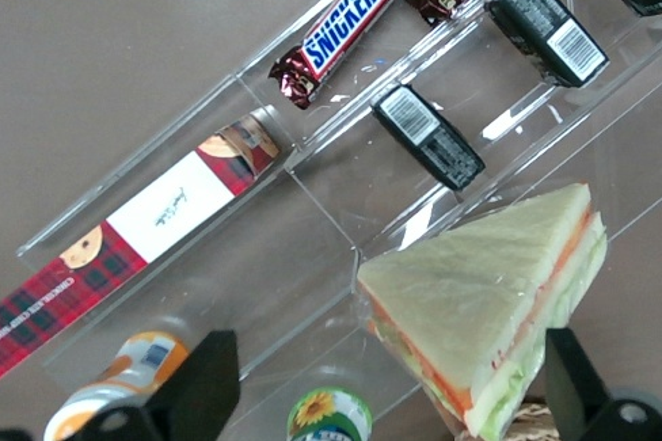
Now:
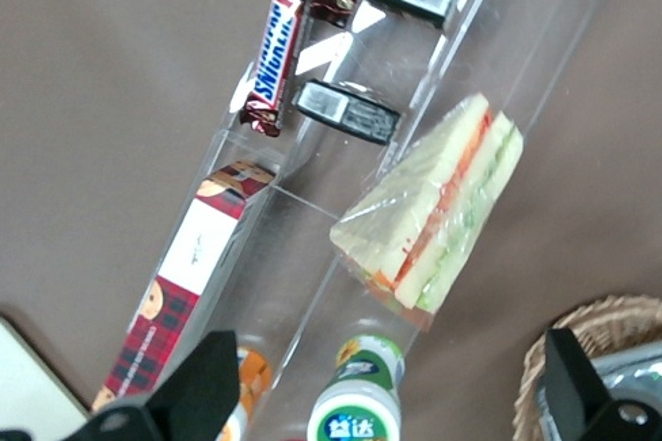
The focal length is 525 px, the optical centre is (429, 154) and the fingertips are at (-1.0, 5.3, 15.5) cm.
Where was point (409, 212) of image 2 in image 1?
[508, 316]
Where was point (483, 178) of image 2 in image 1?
[569, 285]
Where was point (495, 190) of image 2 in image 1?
[574, 302]
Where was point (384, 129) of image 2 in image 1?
[462, 174]
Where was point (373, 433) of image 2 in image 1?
out of view
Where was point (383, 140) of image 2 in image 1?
[455, 185]
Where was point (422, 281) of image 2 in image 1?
[493, 402]
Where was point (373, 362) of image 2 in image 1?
[351, 437]
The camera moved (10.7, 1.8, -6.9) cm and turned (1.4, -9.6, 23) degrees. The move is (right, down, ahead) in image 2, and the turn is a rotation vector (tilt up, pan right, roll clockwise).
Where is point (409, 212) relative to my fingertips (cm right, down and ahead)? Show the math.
In image 1: (508, 316)
Lens distortion: small
Without the rotation = (508, 316) rotated by (-1.4, 9.6, -23) degrees = (664, 274)
Shift in x = 664 - 409 = 255 px
Pixels from centre = 664 - 429 = 235 px
Depth = (focal length * move right - pixels from centre * move ahead) / shift = (525 * 10.7 - 235 * (-6.9)) / 255 = (5617.5 - (-1621.5)) / 255 = 7239 / 255 = 28.4 cm
Right of the camera = (x - centre x) * depth / focal length = (409 - 429) * 28.4 / 525 = -1.1 cm
Down from the camera = (y - centre y) * depth / focal length = (212 - 154) * 28.4 / 525 = 3.1 cm
From the fingertips = (right, down, depth) - fingertips = (-1.1, 3.1, 28.4) - (-1.0, 5.3, 15.5) = (-0.1, -2.2, 12.9) cm
Between the fingers? no
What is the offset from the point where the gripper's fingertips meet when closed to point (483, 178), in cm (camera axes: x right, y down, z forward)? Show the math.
In image 1: (569, 285)
Lens distortion: small
Without the rotation = (569, 285) rotated by (-1.4, 9.6, -23) degrees = (714, 220)
Shift in x = 714 - 483 = 231 px
Pixels from centre = 714 - 429 = 285 px
Depth = (focal length * move right - pixels from centre * move ahead) / shift = (525 * 10.7 - 285 * (-6.9)) / 231 = (5617.5 - (-1966.5)) / 231 = 7584 / 231 = 32.8 cm
Right of the camera = (x - centre x) * depth / focal length = (483 - 429) * 32.8 / 525 = 3.4 cm
Down from the camera = (y - centre y) * depth / focal length = (178 - 154) * 32.8 / 525 = 1.5 cm
From the fingertips = (right, down, depth) - fingertips = (3.4, 1.5, 32.8) - (-1.0, 5.3, 15.5) = (4.4, -3.8, 17.3) cm
Between the fingers? no
